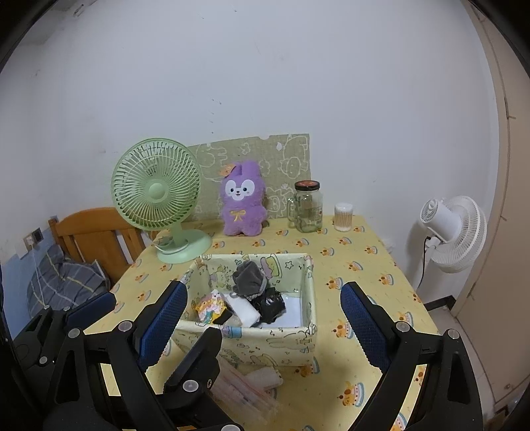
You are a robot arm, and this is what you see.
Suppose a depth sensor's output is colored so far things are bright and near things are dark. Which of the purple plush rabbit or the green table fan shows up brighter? the purple plush rabbit
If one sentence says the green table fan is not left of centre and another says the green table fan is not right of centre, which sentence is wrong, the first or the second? the first
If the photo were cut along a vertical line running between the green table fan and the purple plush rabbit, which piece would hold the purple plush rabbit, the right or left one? right
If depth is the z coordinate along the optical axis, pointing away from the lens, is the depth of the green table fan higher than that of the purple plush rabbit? no
